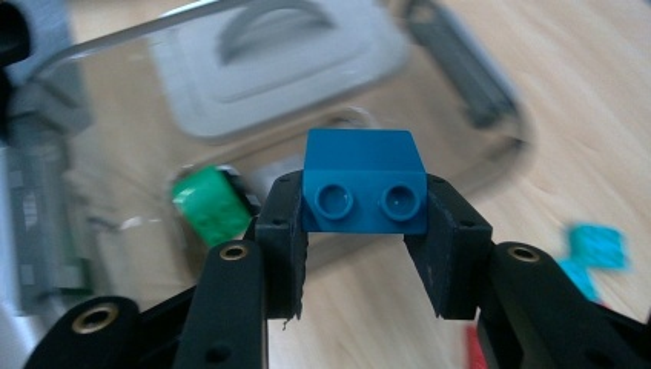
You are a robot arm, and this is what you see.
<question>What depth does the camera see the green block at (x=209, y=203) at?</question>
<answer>around 23.1 centimeters</answer>
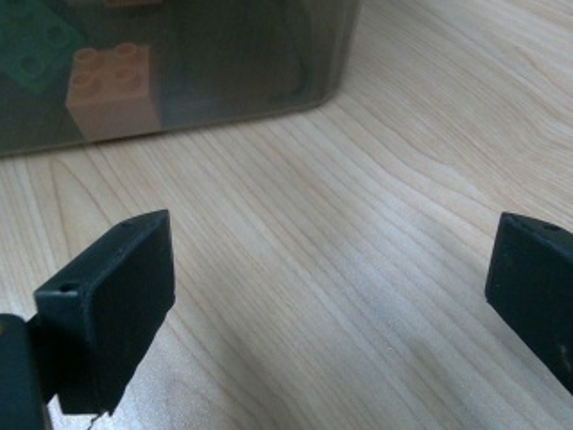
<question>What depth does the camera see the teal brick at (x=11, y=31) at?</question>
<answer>around 12.1 centimeters</answer>
